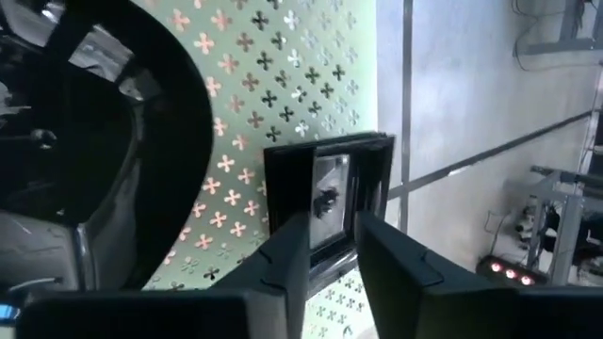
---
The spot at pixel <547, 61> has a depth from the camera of 2.7 m.
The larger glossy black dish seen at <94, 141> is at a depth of 0.1 m.
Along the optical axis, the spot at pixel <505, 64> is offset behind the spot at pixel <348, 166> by 2.2 m.
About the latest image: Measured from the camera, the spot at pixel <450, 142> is 2.1 m away.
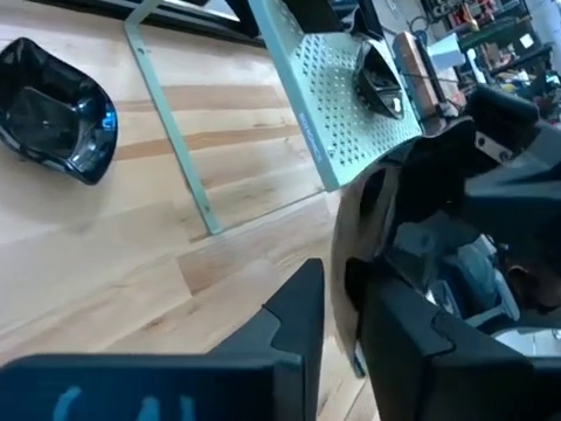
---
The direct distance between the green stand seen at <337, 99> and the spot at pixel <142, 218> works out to 0.2 m.
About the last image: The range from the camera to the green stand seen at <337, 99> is 0.3 m.
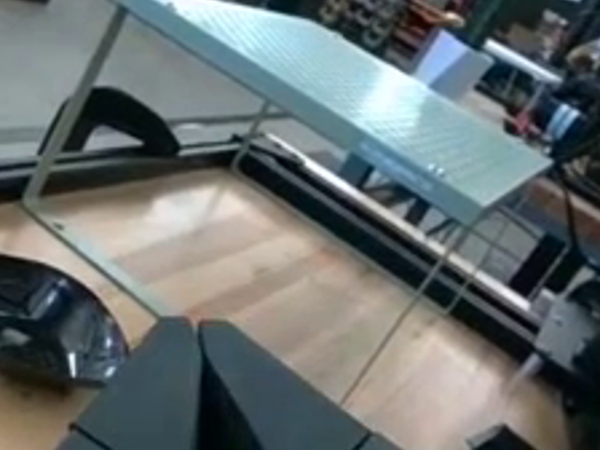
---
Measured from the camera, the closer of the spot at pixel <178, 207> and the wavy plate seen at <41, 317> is the wavy plate seen at <41, 317>.
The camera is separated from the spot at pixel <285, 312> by 0.6 m.
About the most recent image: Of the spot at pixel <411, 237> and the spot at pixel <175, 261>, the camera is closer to the spot at pixel <175, 261>.
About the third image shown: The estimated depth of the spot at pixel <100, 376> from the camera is 0.4 m.
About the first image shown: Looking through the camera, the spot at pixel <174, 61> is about 0.1 m away.
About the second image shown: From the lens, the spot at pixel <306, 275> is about 0.1 m away.
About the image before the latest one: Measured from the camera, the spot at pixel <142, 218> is 0.3 m away.
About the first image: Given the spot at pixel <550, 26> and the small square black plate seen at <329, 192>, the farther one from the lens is the spot at pixel <550, 26>.
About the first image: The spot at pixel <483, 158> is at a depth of 2.4 m.
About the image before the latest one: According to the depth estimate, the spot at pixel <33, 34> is 0.3 m from the camera.
